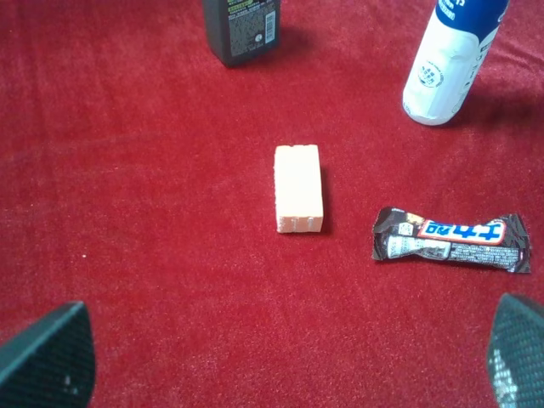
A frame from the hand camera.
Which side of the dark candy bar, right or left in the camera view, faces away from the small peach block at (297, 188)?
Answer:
Right
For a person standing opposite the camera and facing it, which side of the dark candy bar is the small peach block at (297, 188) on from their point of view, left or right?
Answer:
Right
